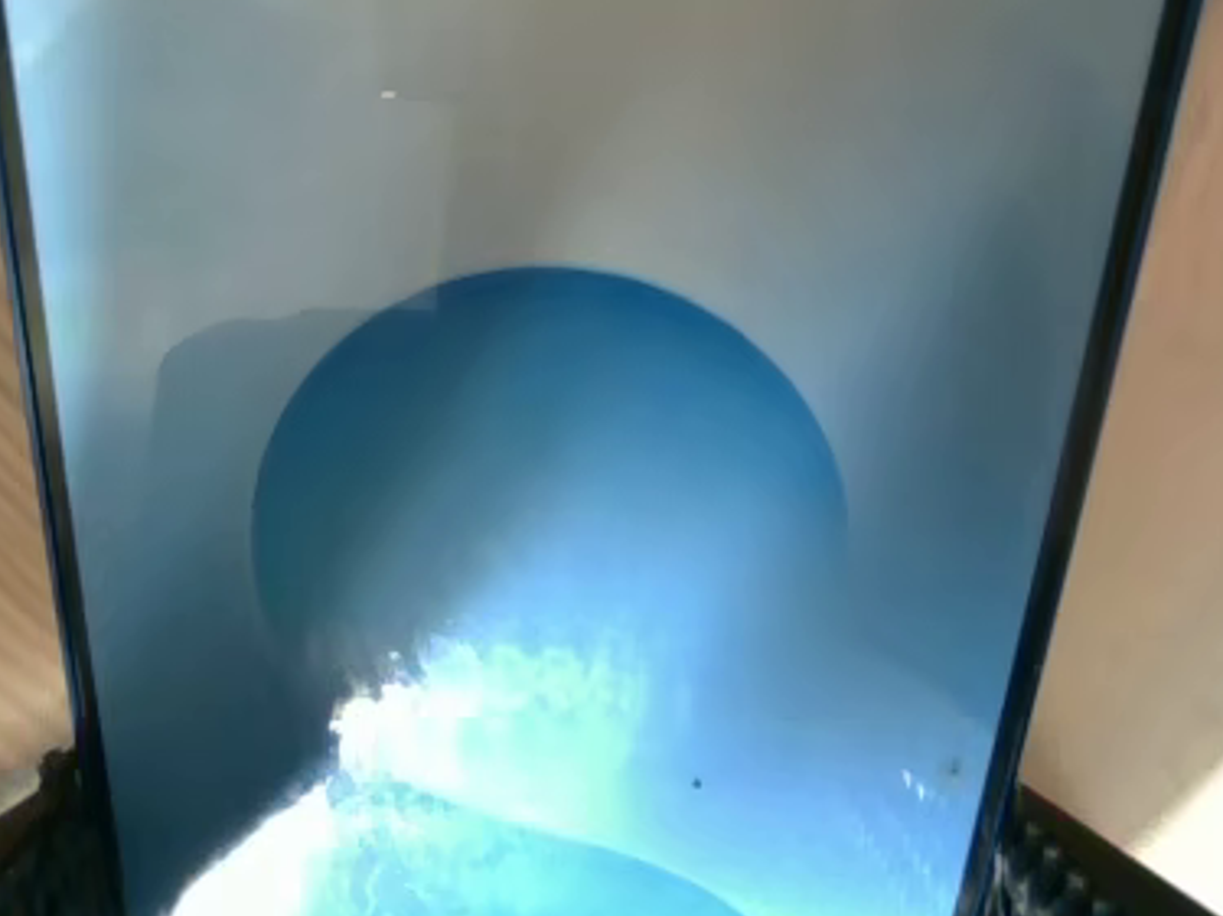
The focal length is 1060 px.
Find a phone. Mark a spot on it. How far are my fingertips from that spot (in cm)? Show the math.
Where the fingertips would meet: at (532, 846), depth ≈ 9.5 cm
Phone: at (575, 206), depth ≈ 7.1 cm
Ahead = object depth - fingertip depth = 7.1 - 9.5 = -2.4 cm
Right of the fingertips ≈ 0.3 cm
Down from the fingertips ≈ -5.1 cm
Total distance = sqrt(ahead^2 + right^2 + down^2) = sqrt((-2.4)^2 + 0.3^2 + (-5.1)^2) = 5.6 cm
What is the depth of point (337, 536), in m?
0.079
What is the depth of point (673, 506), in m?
0.077
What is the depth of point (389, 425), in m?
0.076
